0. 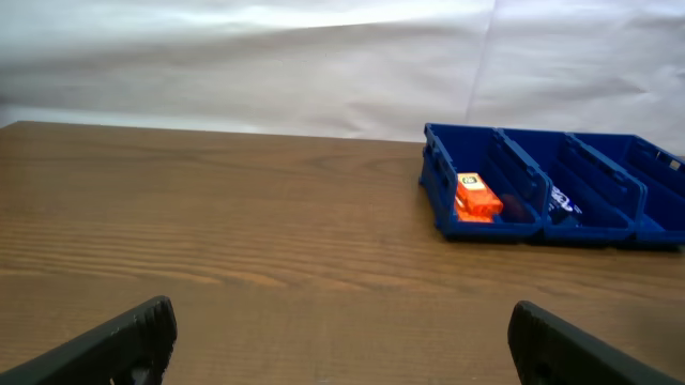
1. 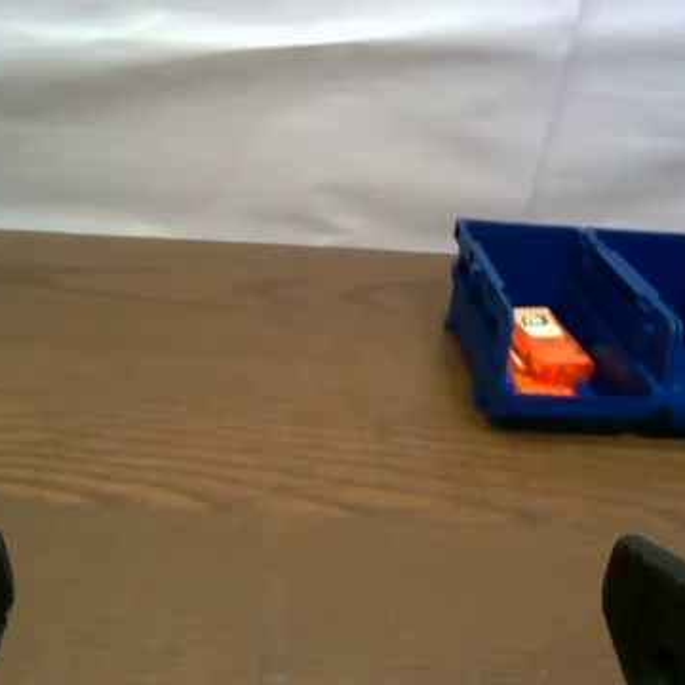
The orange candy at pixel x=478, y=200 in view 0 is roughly 46 millimetres across.
